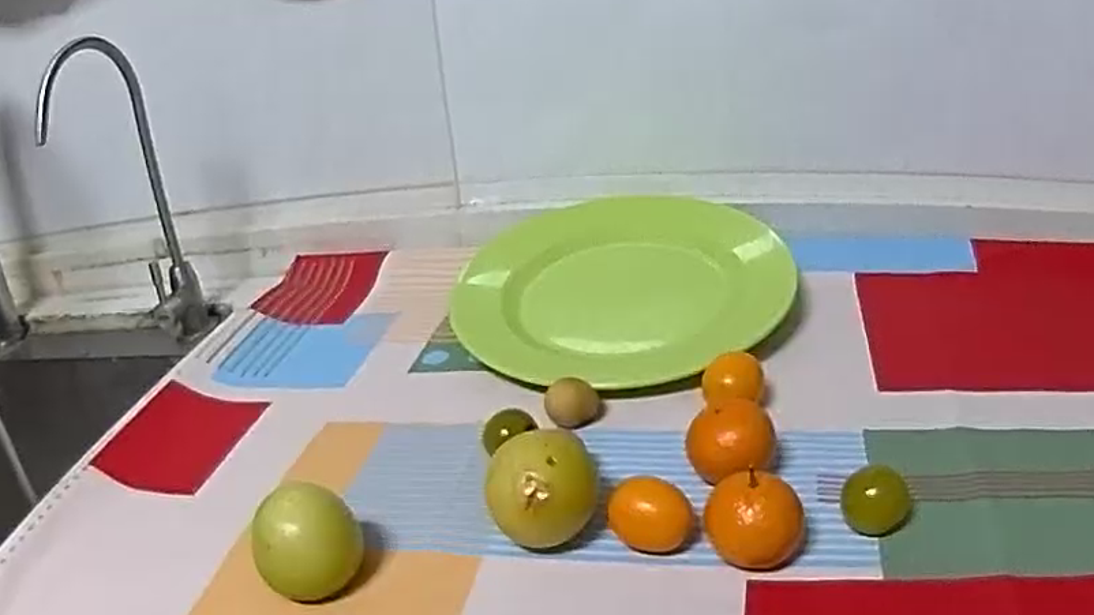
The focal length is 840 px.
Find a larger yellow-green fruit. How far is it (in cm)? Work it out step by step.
Pixel: (540, 477)
Edge pixels: (540, 430), (540, 550)
Span in pixels = 550 - 430 = 120 px
Physical span ≈ 5.0 cm
Distance = focal length · physical span / span in pixels = 840 · 5.0 / 120 = 35.0 cm
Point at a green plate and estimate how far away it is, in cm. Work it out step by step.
Pixel: (617, 292)
Edge pixels: (453, 293), (794, 293)
Span in pixels = 794 - 453 = 341 px
Physical span ≈ 22.4 cm
Distance = focal length · physical span / span in pixels = 840 · 22.4 / 341 = 55.2 cm
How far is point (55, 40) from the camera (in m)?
0.585
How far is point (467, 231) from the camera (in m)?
0.643
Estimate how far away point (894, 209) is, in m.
0.598
